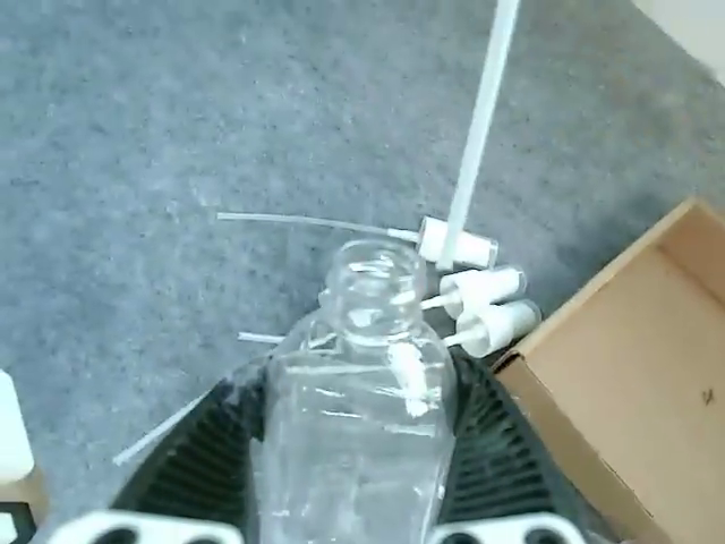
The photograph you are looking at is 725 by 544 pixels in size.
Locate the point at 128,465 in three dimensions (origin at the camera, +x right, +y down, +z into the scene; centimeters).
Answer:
(-10.0, 7.8, 20.8)

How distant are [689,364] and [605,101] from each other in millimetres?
193

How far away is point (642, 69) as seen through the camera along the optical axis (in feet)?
1.270

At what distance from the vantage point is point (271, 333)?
0.245m

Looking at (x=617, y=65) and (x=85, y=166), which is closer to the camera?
(x=85, y=166)

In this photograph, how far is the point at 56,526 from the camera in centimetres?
19.4

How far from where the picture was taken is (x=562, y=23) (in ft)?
1.303

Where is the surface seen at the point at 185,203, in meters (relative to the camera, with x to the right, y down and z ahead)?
(-0.101, -0.037, 0.270)

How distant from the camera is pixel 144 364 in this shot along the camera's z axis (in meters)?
0.229

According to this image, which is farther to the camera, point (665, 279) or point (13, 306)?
point (665, 279)

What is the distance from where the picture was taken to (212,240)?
26.3 cm

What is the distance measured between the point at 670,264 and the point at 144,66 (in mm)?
335

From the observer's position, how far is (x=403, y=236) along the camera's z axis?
283 mm

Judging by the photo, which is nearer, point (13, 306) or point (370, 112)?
point (13, 306)

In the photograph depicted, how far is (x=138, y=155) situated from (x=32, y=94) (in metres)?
0.075

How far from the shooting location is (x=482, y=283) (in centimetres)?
25.5

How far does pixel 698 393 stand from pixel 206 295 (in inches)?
10.01

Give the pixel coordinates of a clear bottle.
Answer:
(361, 375)
